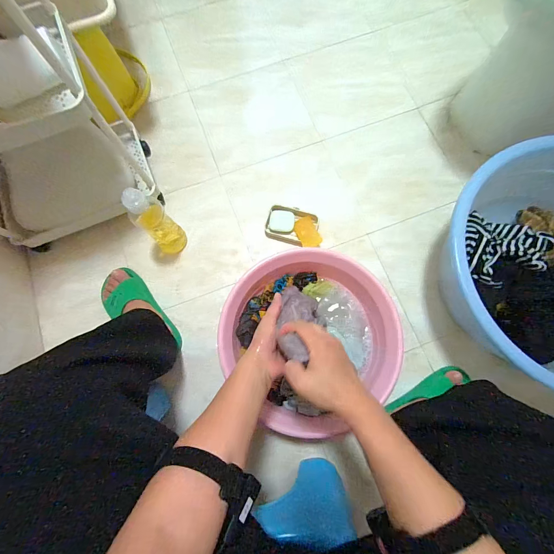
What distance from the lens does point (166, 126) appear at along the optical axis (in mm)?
852

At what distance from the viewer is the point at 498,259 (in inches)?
23.89

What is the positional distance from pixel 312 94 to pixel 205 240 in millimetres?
546

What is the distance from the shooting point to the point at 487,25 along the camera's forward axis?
835 mm

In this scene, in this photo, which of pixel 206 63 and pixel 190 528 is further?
pixel 206 63

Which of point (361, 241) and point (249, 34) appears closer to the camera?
point (361, 241)

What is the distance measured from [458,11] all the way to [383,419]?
114.7cm

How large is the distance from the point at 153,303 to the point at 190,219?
0.778ft

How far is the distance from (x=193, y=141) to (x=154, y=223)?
0.315 meters

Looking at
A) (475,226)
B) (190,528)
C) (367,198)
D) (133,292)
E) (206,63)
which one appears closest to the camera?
(190,528)

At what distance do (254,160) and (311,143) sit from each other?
0.166 meters

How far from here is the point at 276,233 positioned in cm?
76.6

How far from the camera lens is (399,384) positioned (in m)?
0.685

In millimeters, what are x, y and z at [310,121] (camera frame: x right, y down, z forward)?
(99, -461, 884)

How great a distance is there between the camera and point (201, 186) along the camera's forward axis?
0.811 m

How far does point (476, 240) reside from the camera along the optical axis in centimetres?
58.3

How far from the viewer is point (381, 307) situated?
60.3 cm

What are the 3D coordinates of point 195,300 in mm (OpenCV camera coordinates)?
(-200, 59, 737)

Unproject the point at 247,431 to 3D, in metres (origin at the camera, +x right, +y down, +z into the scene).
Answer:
(-0.036, 0.191, 0.369)

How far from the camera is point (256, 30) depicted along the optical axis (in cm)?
94.9

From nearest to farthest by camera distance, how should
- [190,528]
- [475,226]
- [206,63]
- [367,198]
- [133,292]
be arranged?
[190,528], [475,226], [133,292], [367,198], [206,63]

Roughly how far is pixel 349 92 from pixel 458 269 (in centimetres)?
64.5
